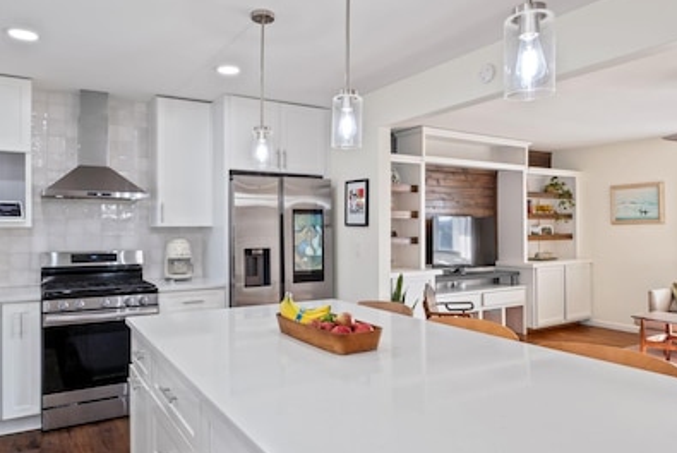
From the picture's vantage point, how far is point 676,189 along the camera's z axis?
6.21 metres

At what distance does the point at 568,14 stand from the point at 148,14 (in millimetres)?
2035

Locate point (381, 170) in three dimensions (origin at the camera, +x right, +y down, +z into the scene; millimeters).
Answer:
(316, -430, 3869)

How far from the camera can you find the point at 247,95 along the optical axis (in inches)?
154

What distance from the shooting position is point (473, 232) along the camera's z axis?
6.33 m

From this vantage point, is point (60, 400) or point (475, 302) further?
point (475, 302)

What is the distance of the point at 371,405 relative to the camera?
1.20 meters

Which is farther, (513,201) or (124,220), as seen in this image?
(513,201)

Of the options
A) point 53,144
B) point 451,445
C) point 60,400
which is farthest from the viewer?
point 53,144

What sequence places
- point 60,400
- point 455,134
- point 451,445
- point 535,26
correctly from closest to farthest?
point 451,445
point 535,26
point 60,400
point 455,134

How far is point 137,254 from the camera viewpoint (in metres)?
3.96

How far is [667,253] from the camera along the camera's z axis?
631 cm

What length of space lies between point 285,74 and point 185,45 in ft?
2.57

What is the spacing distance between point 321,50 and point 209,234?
6.44 feet

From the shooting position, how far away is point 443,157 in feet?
18.9

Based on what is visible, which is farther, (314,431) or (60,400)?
(60,400)

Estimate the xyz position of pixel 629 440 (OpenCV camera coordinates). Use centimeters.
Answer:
(58, 43, 106)

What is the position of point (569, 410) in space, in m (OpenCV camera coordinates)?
(0.54, 0.43, 1.22)

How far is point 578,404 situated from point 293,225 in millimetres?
2931

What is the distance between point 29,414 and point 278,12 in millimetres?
2909

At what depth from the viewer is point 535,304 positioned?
6.21 m

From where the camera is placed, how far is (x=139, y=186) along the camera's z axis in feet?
13.5

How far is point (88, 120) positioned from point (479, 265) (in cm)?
466
